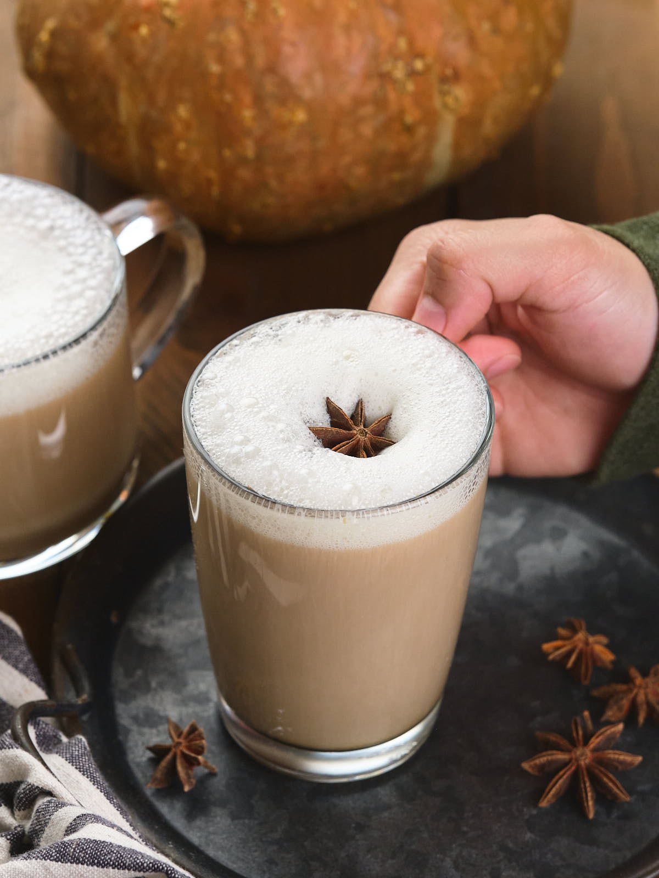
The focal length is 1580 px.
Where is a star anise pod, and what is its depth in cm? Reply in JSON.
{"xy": [582, 763], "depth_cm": 38.0}
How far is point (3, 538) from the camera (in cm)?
42.1
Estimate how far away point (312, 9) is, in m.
0.492
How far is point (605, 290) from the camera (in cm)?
42.7
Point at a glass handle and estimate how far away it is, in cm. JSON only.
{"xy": [163, 271], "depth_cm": 49.9}
